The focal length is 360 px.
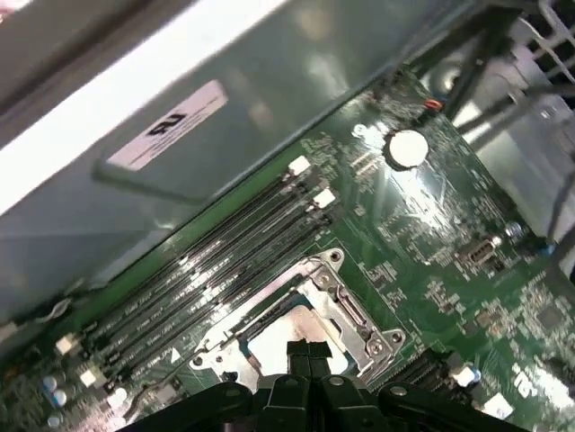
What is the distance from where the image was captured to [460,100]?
0.680ft

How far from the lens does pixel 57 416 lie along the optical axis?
0.642 feet

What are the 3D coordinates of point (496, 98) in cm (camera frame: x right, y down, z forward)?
(12.7, -7.4, 21.5)

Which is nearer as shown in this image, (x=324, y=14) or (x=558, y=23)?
(x=324, y=14)

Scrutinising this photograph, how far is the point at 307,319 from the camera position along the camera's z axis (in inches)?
7.44

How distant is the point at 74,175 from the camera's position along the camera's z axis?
7.5 centimetres

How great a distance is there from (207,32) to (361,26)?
83mm

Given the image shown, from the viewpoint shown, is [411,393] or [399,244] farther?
[399,244]

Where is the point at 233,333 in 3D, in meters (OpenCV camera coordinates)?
(-0.030, 0.061, 0.193)

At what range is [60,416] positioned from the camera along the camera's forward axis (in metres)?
0.20

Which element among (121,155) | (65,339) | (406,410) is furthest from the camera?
(65,339)

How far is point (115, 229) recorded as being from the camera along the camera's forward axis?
13.0 centimetres

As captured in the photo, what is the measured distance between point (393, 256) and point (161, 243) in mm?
129

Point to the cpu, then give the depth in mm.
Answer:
(274,340), 189 mm

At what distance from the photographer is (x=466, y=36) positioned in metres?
0.21

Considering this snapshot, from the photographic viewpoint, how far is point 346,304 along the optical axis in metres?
0.19

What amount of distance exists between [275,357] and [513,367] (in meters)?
0.14

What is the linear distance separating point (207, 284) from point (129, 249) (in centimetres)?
4.4
